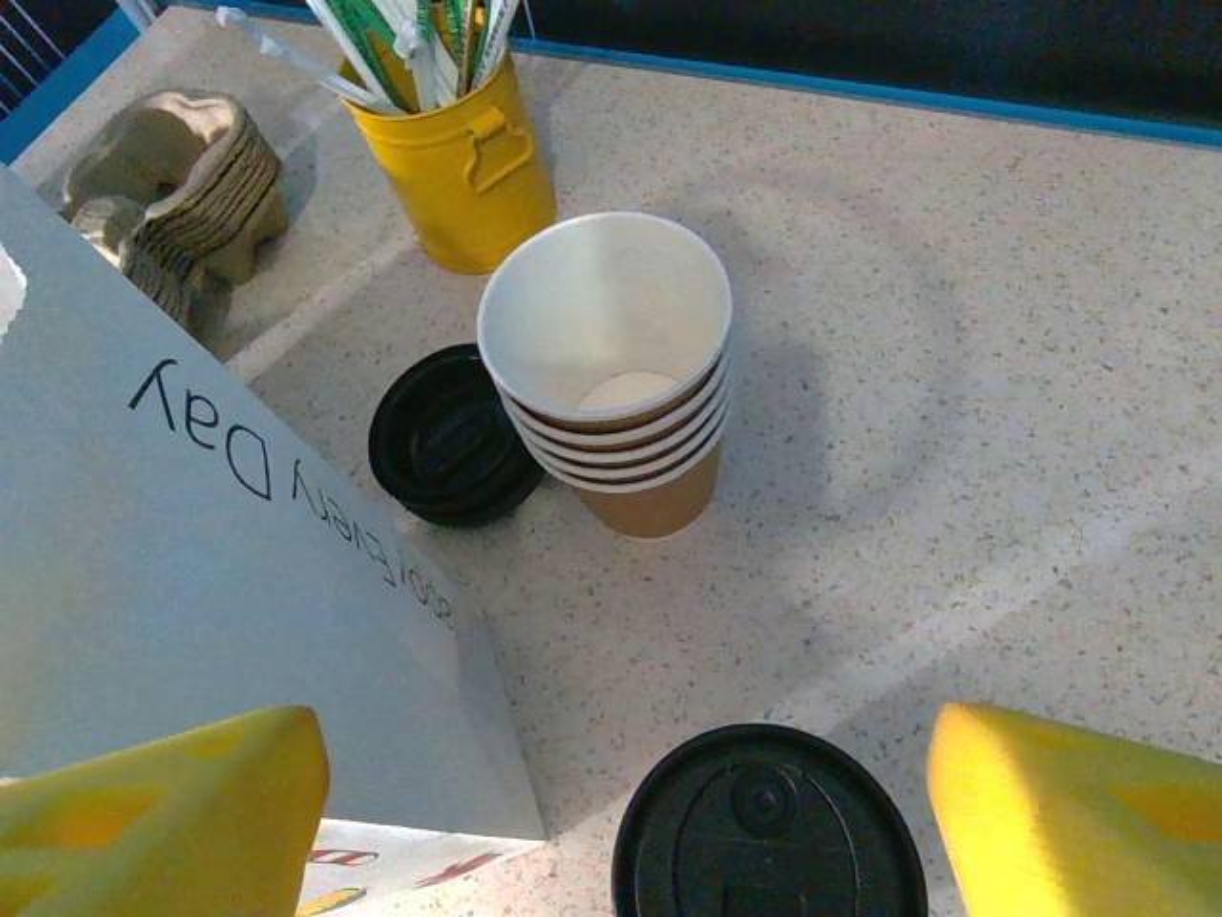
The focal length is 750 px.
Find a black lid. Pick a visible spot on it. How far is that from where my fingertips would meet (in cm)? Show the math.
Where the fingertips would meet: at (624, 744), depth: about 9.3 cm
Black lid: at (757, 820), depth: about 20.9 cm
Forward = object depth - fingertip depth = 20.9 - 9.3 = 11.6 cm
Right of the fingertips: about 3.9 cm
Down from the fingertips: about 6.5 cm
Straight-line distance = sqrt(forward^2 + right^2 + down^2) = sqrt(11.6^2 + 3.9^2 + 6.5^2) = 13.9 cm
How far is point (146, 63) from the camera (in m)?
0.647
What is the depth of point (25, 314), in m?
0.126
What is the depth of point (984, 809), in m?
0.080
